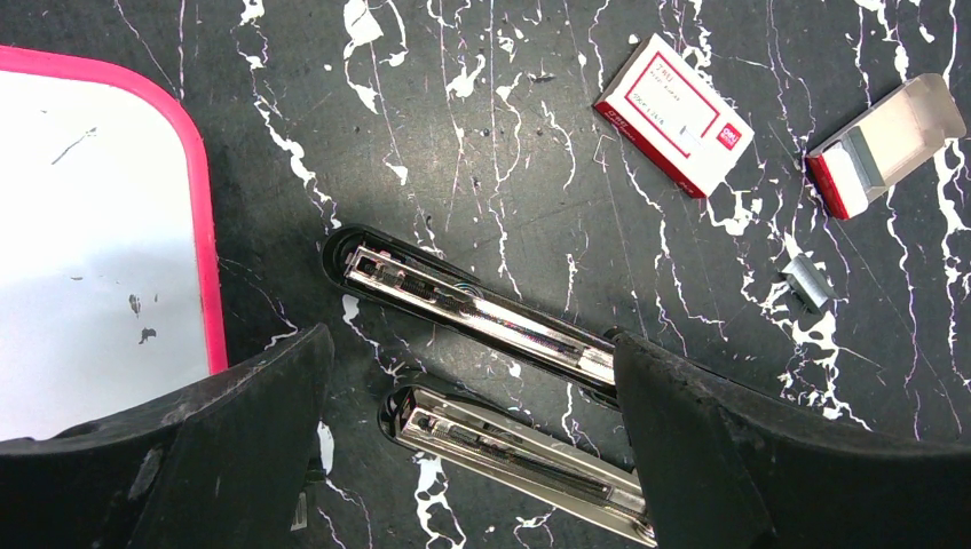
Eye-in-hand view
Measure the width of the box at (665,109) from the image. 4.1 cm
Tell me how far into the scene the box at (665,109) sits, measured from the camera. 22.2 cm
How long is the box at (665,109) from one end to the other? 7.0 cm
